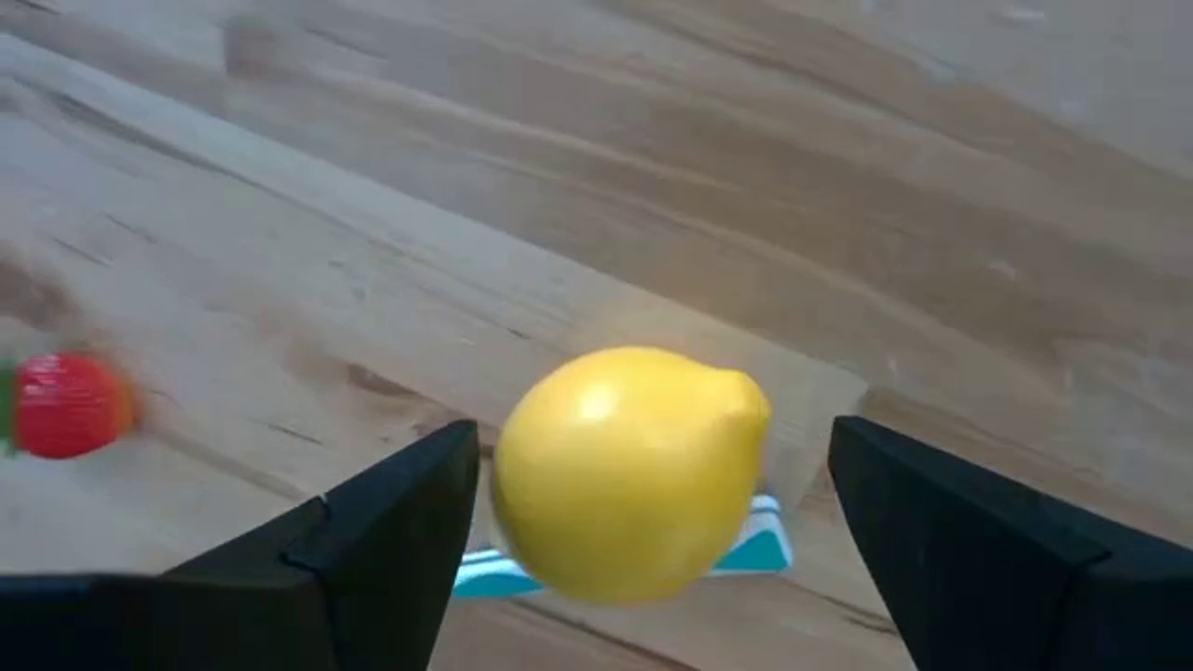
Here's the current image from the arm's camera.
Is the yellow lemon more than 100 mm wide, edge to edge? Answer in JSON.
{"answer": false}

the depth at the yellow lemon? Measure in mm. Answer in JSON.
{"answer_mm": 94}

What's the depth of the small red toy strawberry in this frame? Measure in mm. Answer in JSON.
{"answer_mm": 150}

